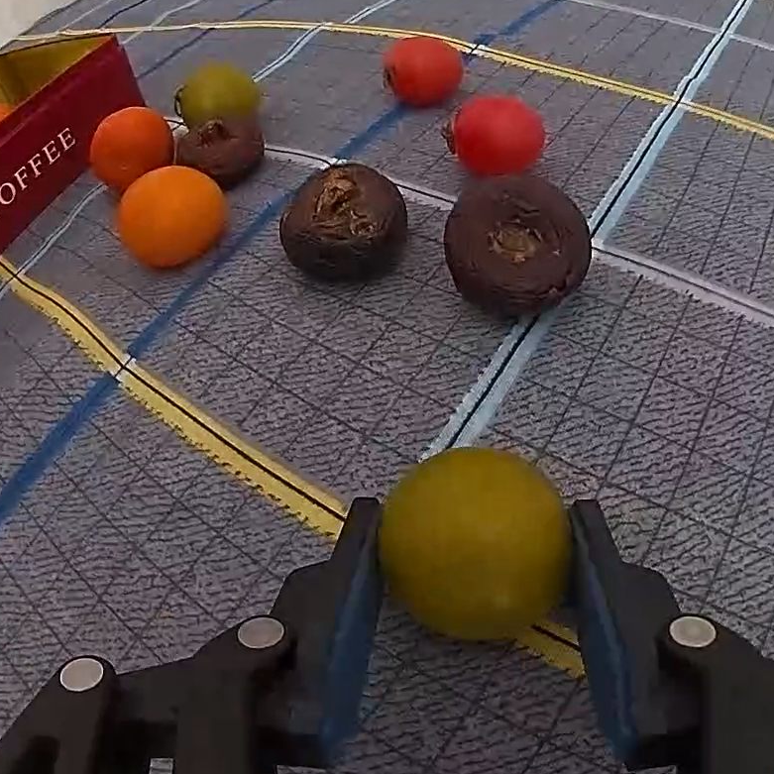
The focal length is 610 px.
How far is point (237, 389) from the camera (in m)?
0.160
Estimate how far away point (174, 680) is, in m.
0.068
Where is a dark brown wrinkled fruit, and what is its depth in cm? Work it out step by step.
Position in the image: (518, 248)
Endpoints: (446, 256), (588, 234)
Size in pixels = sqrt((588 - 446)^2 + (256 - 234)^2) = 144 px
True size ≈ 3.9 cm
Depth = focal length * true size / size in pixels = 610 * 3.9 / 144 = 16.5 cm
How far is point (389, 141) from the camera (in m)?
0.232
